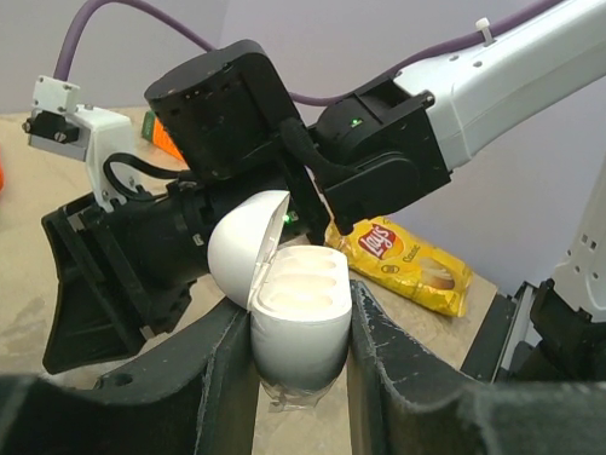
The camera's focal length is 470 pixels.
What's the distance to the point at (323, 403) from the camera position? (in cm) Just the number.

42.6

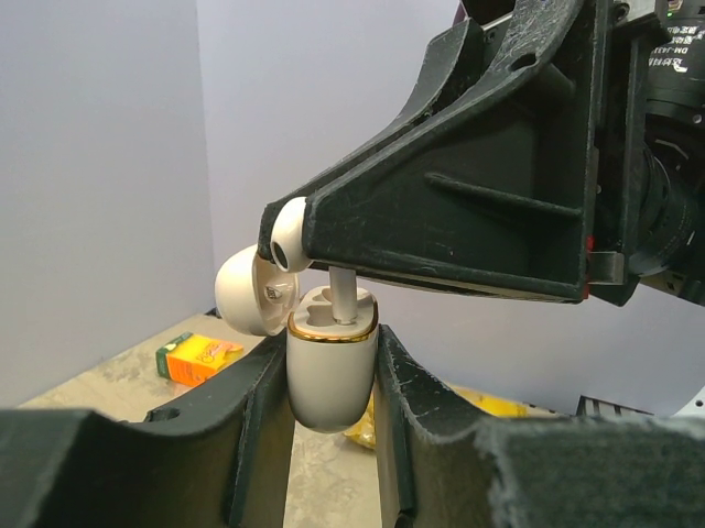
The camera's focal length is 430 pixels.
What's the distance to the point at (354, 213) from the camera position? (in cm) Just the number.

9.2

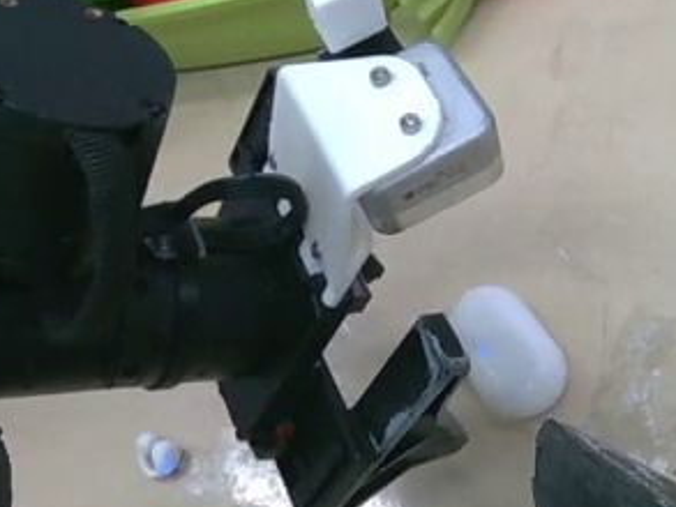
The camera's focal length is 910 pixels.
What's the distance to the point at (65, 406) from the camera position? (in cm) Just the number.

52.5

